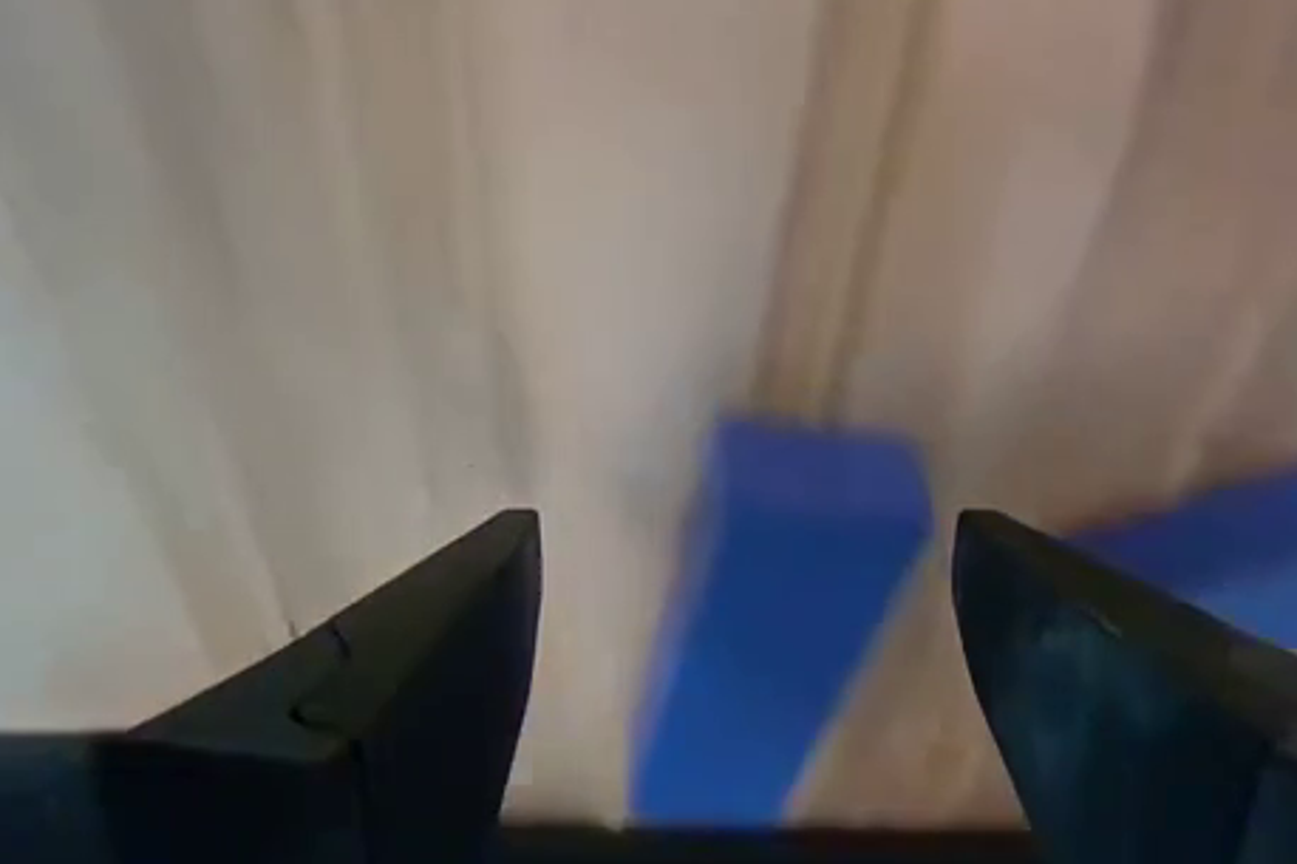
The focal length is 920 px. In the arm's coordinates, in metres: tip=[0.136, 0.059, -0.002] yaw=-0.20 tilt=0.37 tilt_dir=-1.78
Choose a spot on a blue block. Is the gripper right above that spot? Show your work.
Blue block: at (774, 599)
Spot straight below the gripper: (756, 523)
Offset right in the image ≈ 0.003 m
Offset up in the image ≈ -0.014 m
Image right, in the arm's axes = (cos(yaw), sin(yaw)) = (cos(-0.20), sin(-0.20)) = (0.980, -0.199)
Image up, in the arm's axes = (-sin(yaw), cos(yaw)) = (0.199, 0.980)
Move = offset right × image right + offset up × image up = 0.003 × (0.980, -0.199) + (-0.014) × (0.199, 0.980) = (0.000, -0.014) m
Goal = tip + move = (0.136, 0.059) + (0.000, -0.014) = (0.136, 0.045) m
Distance to move = √(0.000² + (-0.014)²) = 0.014 m
Lined up (within 0.02 m)? 0.014 < 0.02, so yes
